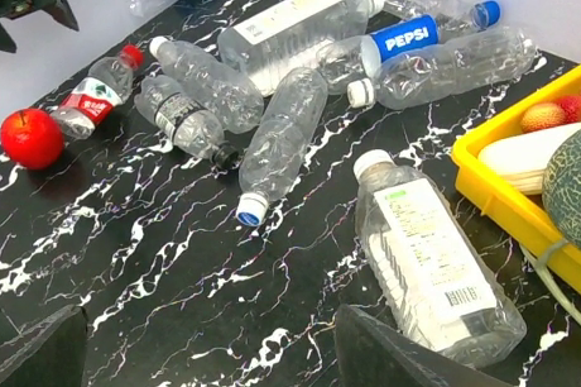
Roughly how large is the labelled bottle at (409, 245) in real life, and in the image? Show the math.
Actual size: about 23.1 cm
Edge pixels: (356, 164), (488, 364)
Size in pixels = sqrt((488 - 356)^2 + (364 - 164)^2) = 240 px
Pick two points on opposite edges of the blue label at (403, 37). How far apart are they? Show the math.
Actual size: about 7.4 cm
Edge pixels: (378, 46), (436, 27)
Size in pixels = sqrt((436 - 378)^2 + (46 - 27)^2) = 61 px
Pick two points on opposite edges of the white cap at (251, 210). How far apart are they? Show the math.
Actual size: about 3.5 cm
Edge pixels: (246, 225), (257, 194)
Size in pixels = sqrt((257 - 246)^2 + (225 - 194)^2) = 33 px
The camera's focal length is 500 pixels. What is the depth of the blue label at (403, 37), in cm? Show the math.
Distance = focal length * actual size / size in pixels = 500 * 7.4 / 61 = 60.7 cm
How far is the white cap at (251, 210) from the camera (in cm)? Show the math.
Distance = focal length * actual size / size in pixels = 500 * 3.5 / 33 = 53.0 cm
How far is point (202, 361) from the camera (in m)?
0.494
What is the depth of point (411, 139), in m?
0.588
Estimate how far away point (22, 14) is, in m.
0.513
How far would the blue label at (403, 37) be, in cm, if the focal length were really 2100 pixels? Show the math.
Distance = focal length * actual size / size in pixels = 2100 * 7.4 / 61 = 254.8 cm
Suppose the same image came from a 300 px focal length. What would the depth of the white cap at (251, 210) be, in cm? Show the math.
Distance = focal length * actual size / size in pixels = 300 * 3.5 / 33 = 31.8 cm
